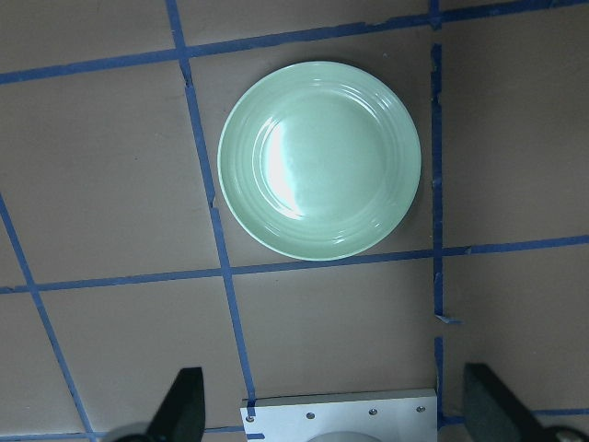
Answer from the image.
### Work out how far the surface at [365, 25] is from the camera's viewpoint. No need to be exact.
39 cm

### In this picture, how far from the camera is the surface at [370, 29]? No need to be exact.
39 cm

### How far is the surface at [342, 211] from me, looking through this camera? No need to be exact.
45 cm

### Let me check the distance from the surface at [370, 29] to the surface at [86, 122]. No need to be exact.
30 cm

